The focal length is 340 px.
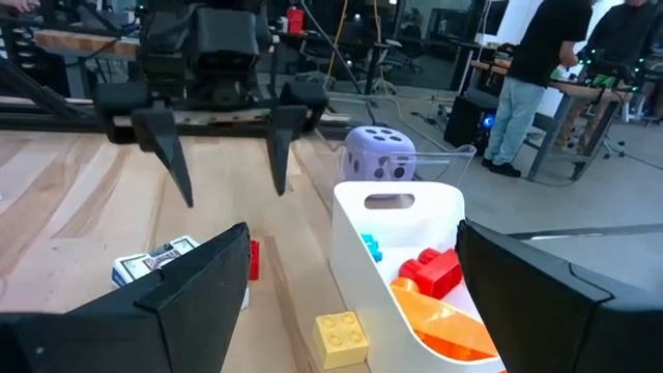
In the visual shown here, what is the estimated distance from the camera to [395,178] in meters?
0.455

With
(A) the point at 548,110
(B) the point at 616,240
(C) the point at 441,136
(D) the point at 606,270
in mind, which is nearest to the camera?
(D) the point at 606,270

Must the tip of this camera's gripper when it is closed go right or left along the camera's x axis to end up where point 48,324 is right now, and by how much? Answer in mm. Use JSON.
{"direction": "left", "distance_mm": 42}

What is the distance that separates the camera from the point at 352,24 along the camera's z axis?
4090mm

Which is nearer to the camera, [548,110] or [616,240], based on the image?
[616,240]

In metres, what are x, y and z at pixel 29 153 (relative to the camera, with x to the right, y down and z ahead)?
(-0.400, -0.043, 0.446)

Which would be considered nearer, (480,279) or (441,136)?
(480,279)

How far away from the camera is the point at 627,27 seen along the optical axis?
2683mm

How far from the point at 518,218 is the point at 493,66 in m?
1.717

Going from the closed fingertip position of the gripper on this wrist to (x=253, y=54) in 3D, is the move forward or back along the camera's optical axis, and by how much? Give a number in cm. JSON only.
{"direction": "forward", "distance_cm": 13.8}

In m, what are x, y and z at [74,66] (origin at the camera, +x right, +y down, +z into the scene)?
(-1.028, -0.481, 1.347)

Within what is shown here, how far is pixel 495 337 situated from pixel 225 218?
0.338 metres

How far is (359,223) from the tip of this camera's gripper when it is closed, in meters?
0.238

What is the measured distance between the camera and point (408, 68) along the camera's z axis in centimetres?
456.7

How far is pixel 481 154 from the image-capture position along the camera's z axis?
125.39 inches

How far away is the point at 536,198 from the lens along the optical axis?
103.43 inches

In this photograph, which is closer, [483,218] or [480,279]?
[480,279]

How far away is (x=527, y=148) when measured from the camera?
3401 mm

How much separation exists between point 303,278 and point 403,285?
9.4cm

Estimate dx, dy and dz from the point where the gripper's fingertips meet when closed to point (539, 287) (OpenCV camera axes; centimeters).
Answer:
(3.4, 0.3, -3.8)

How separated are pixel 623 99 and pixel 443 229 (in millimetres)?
3365

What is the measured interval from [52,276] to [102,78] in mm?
1540

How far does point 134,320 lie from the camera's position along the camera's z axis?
2.13 inches

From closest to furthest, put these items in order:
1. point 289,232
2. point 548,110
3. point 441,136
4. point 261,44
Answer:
point 261,44
point 289,232
point 548,110
point 441,136

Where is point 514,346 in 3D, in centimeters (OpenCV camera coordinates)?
(4.4, 3.8, 8.0)

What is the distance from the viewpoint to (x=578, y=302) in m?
0.062

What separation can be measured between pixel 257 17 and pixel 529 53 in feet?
9.477
